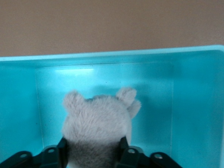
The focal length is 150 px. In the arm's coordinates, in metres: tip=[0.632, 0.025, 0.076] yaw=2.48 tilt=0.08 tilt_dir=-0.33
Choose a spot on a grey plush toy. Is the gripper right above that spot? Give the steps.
Grey plush toy: at (97, 126)
Spot straight below the gripper: (94, 143)
Offset right in the picture ≈ 0.007 m
Offset up in the picture ≈ 0.031 m
Picture right, in the arm's axes = (cos(yaw), sin(yaw)) = (cos(2.48), sin(2.48)) = (-0.789, 0.614)
Picture up, in the arm's axes = (-sin(yaw), cos(yaw)) = (-0.614, -0.789)
Move = offset right × picture right + offset up × picture up = 0.007 × (-0.789, 0.614) + 0.031 × (-0.614, -0.789) = (-0.025, -0.020) m
New position = tip + move = (0.632, 0.025) + (-0.025, -0.020) = (0.607, 0.005) m
Length of the move = √((-0.025)² + (-0.020)²) = 0.032 m
Lined up (within 0.02 m)? 0.032 ≥ 0.02, so no
